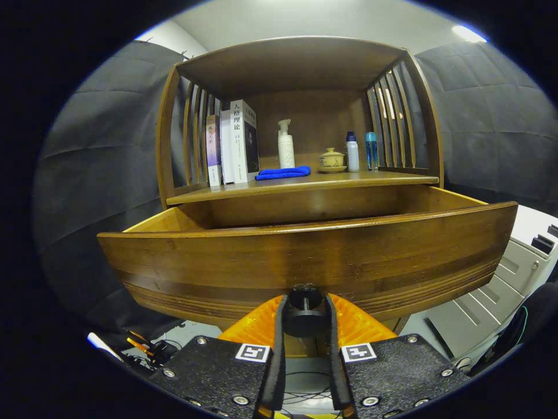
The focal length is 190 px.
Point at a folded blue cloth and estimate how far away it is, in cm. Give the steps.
Pixel: (283, 173)
Opposite edges: (256, 175), (310, 170)
Span in the image = sqrt((310 - 256)**2 + (175 - 170)**2) = 54 px
Actual span ~ 14.6 cm
Distance = focal length * actual span / span in the image = 190 * 14.6 / 54 = 51.4 cm
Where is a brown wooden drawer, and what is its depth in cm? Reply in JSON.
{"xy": [307, 250], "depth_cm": 14.2}
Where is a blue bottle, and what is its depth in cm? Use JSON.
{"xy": [372, 151], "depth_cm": 52.8}
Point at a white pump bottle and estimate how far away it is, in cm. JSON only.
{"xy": [285, 145], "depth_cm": 50.0}
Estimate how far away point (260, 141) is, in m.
0.589
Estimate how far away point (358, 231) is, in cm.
13.8
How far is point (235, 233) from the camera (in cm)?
13.8
